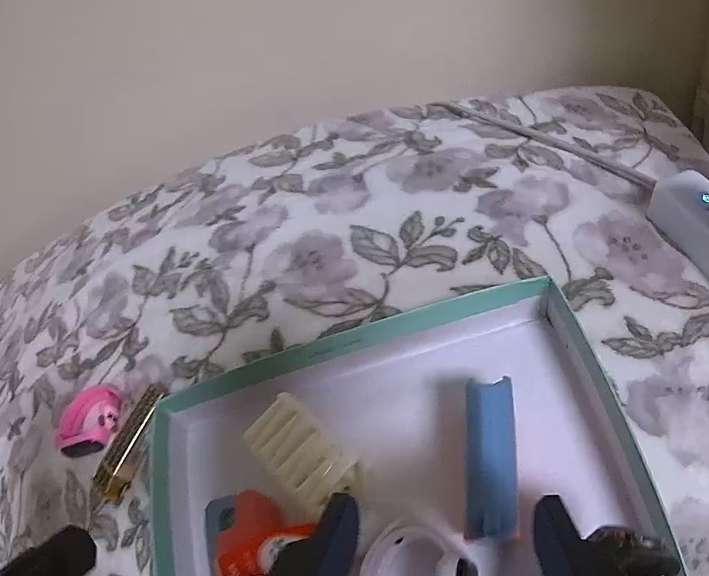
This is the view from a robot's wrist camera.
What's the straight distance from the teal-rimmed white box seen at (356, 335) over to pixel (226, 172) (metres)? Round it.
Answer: Just about 0.30 m.
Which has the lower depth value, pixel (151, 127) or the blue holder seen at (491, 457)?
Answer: The blue holder seen at (491, 457).
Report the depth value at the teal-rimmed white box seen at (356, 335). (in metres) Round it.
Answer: The depth is 0.22 m.
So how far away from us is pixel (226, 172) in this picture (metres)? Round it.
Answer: It's 0.43 m away.
